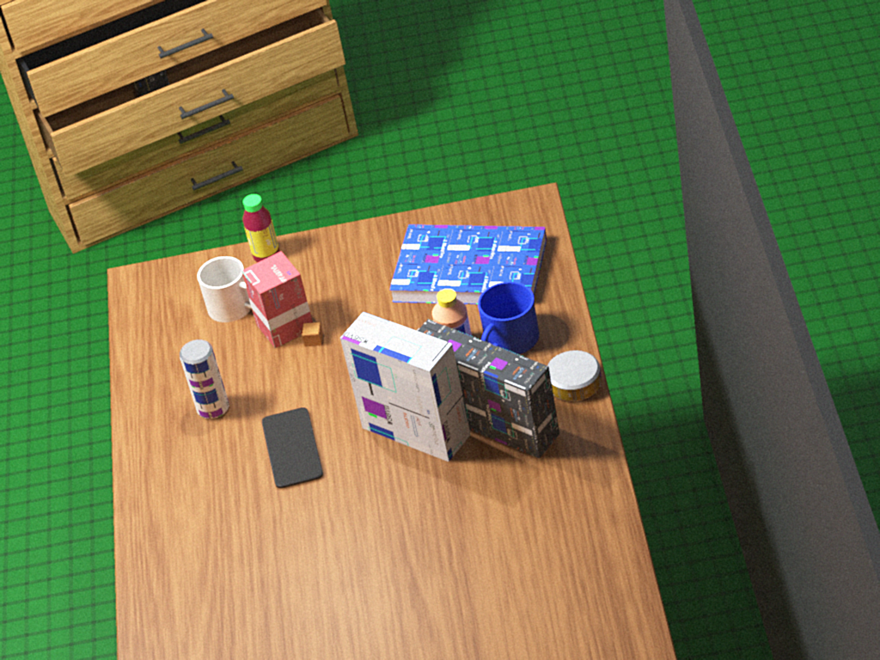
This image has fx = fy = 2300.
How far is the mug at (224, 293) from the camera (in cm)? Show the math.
True size ≈ 11.0 cm
Edge pixels: (217, 257), (230, 320)
Size in the image = √((230 − 217)² + (320 − 257)²) = 64 px
Distance = focal length × true size ÷ size in the image = 2300 × 11.0 ÷ 64 = 395.3 cm
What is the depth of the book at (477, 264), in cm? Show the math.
True size ≈ 24.4 cm
Edge pixels: (397, 263), (540, 266)
Size in the image = √((540 − 397)² + (266 − 263)²) = 143 px
Distance = focal length × true size ÷ size in the image = 2300 × 24.4 ÷ 143 = 392.4 cm
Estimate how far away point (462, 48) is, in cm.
540.7
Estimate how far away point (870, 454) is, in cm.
432.1
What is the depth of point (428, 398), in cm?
345.8
